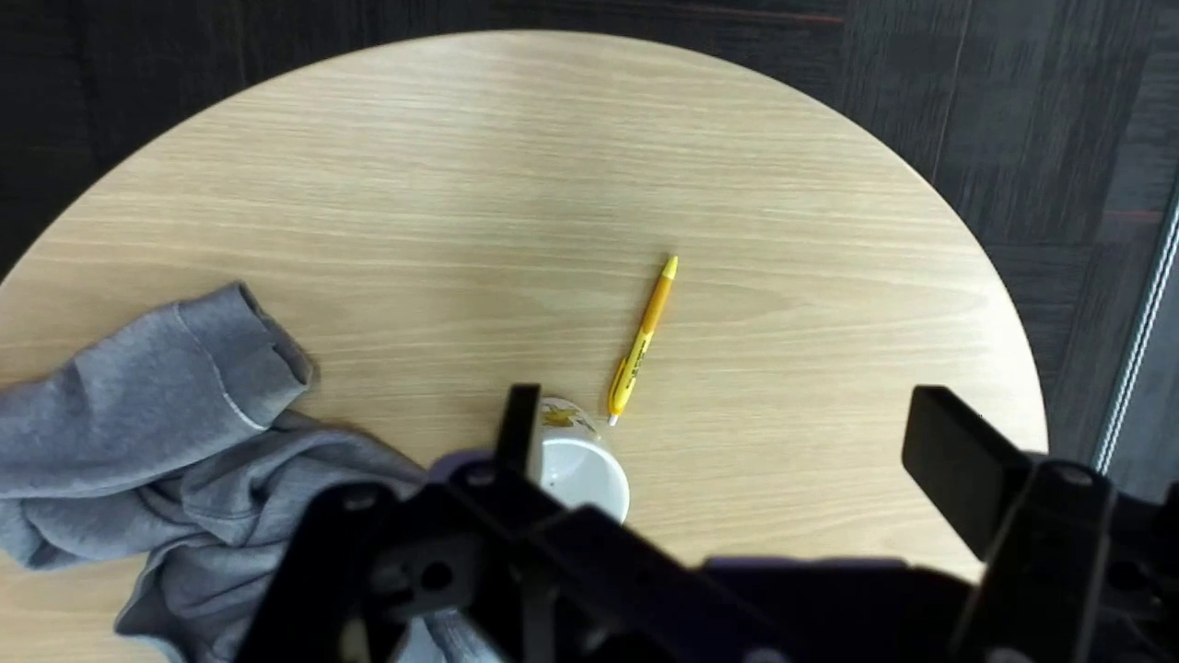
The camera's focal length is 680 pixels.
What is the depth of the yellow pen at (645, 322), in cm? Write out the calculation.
True size: about 13.4 cm
Edge pixels: (608, 421), (671, 256)
Size in the image = sqrt((671 - 608)^2 + (421 - 256)^2) = 177 px
Distance = focal length * true size / size in the image = 680 * 13.4 / 177 = 51.5 cm
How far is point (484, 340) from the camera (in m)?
0.484
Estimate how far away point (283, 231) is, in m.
0.439
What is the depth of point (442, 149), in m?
0.435
